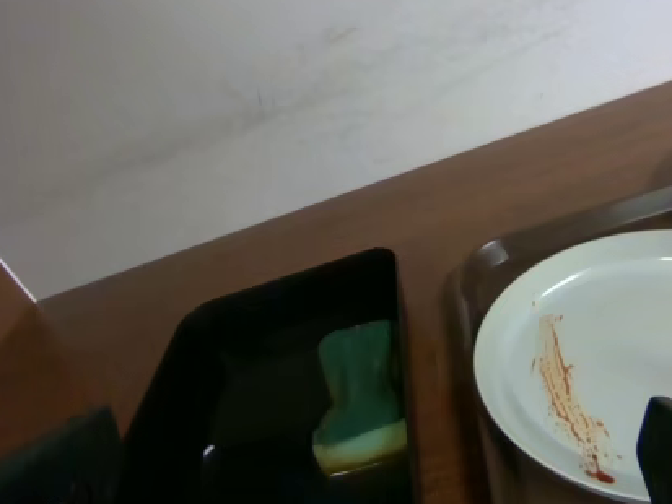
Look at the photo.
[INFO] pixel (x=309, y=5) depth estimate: 54.3 cm
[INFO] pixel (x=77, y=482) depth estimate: 8.6 cm
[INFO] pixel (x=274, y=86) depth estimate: 59.2 cm
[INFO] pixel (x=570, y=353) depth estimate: 29.6 cm
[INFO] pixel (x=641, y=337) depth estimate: 28.3 cm
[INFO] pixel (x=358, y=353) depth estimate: 34.6 cm
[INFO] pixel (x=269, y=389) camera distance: 40.3 cm
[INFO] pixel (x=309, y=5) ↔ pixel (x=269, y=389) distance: 38.4 cm
